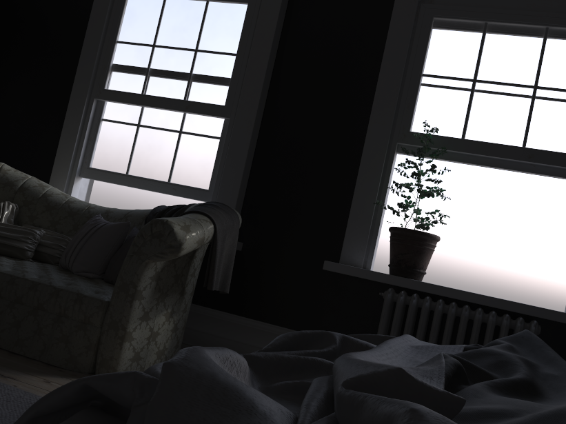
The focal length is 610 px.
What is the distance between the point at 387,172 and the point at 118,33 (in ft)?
9.20

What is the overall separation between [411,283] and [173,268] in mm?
1682

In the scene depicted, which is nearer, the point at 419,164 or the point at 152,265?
the point at 152,265

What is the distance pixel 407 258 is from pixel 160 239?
71.7 inches

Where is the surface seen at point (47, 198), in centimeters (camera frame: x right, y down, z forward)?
(-189, -10, 490)

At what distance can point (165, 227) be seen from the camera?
3.35 m

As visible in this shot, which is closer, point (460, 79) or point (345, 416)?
point (345, 416)

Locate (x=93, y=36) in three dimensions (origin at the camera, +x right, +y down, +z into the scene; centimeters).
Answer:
(-173, -160, 560)

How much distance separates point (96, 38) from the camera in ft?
18.4

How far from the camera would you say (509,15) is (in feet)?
14.8

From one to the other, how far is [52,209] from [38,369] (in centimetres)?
183

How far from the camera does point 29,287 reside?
11.9ft

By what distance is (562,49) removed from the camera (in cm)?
438

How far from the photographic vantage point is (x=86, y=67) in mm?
5580

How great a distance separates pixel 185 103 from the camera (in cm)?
525

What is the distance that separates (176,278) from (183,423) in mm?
3139

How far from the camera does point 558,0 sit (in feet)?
14.5

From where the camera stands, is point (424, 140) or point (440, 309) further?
point (424, 140)

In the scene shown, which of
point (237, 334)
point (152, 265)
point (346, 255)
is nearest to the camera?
point (152, 265)

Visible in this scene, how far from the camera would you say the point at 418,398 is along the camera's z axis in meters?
0.70

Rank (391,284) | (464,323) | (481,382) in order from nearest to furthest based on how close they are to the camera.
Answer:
(481,382), (464,323), (391,284)

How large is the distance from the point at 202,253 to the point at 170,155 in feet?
5.05

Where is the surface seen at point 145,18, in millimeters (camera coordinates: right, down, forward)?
(-1235, -1744, 5523)
